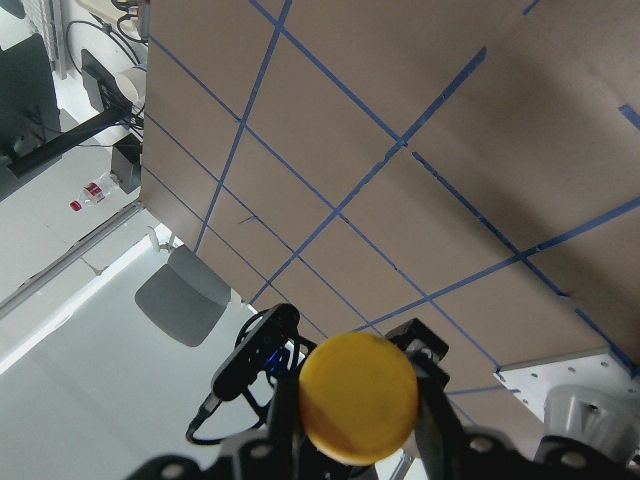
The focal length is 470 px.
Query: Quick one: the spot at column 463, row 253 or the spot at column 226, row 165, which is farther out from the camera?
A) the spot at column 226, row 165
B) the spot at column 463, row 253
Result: A) the spot at column 226, row 165
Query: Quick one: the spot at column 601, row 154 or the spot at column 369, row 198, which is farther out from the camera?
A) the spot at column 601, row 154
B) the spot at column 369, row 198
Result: B) the spot at column 369, row 198
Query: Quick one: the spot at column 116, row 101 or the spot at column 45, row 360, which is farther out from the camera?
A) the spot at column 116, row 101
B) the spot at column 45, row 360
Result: B) the spot at column 45, row 360
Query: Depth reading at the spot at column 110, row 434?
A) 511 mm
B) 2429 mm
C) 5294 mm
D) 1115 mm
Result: B) 2429 mm
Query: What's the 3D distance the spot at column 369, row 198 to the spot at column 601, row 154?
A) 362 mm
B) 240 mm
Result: A) 362 mm
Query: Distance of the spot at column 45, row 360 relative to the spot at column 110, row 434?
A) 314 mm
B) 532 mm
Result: B) 532 mm
